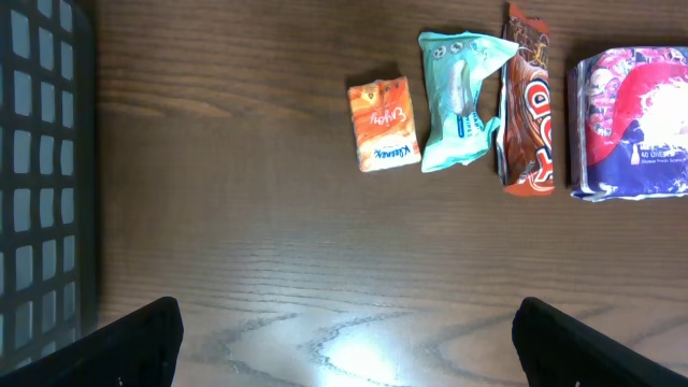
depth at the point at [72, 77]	10.5 in.
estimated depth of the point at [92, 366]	2.6 in.
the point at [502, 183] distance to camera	13.1 in.
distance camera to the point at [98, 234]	12.4 in.
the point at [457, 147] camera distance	11.4 in.
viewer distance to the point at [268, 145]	12.6 in.
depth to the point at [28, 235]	8.7 in.
